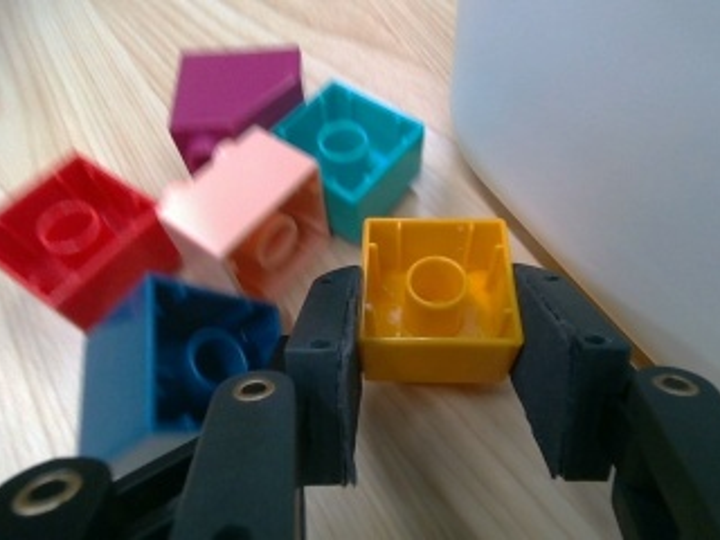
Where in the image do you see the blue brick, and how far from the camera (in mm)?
(174, 363), 96 mm

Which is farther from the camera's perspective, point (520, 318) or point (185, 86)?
point (185, 86)

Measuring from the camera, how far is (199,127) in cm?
11.9

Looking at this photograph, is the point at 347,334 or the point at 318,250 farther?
the point at 318,250

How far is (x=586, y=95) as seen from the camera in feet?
0.28

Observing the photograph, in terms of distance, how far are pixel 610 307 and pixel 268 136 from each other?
89 mm

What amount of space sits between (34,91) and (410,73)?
0.13m

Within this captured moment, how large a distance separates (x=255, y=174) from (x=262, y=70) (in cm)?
3.6

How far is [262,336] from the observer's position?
0.348 feet

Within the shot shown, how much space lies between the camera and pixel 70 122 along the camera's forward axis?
16.7 cm

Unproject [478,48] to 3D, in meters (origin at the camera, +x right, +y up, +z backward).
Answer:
(0.026, 0.049, -0.105)

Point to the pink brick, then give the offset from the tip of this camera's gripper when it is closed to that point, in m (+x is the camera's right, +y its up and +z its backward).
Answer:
(246, 208), offset (-0.041, 0.020, 0.006)

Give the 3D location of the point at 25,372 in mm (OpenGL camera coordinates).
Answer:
(-79, -24, -122)

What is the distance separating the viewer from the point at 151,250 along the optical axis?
4.71 inches

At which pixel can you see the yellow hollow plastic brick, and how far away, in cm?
[437,295], 9.5 cm

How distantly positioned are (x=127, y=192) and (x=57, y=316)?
3.8 centimetres

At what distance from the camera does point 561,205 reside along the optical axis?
0.349 feet

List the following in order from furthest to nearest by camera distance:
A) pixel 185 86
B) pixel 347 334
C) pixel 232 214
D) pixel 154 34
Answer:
pixel 154 34 → pixel 185 86 → pixel 232 214 → pixel 347 334

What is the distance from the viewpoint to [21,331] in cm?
12.7

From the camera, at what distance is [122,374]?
93mm
